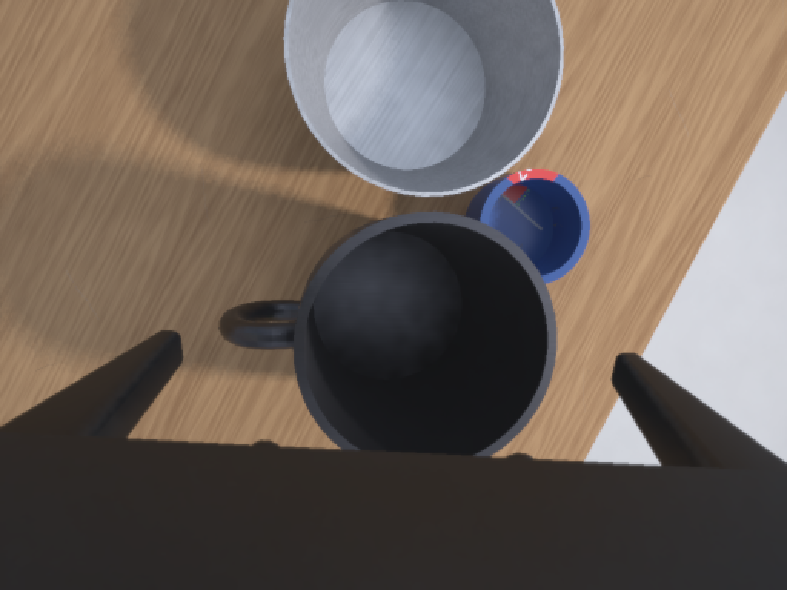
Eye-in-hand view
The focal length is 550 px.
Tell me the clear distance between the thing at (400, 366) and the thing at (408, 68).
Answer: 1 centimetre
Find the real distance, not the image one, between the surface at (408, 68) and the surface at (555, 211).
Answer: 11 centimetres
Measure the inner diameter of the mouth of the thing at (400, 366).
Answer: 8 centimetres
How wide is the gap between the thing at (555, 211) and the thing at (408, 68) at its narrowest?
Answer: 1 centimetre
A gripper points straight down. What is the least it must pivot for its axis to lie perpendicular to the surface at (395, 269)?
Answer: 0°
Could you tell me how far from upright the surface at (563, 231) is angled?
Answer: 2°
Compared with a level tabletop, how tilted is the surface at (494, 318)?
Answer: 88°
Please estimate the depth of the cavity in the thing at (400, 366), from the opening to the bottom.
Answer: 10 centimetres
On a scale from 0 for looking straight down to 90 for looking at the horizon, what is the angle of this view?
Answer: 11°
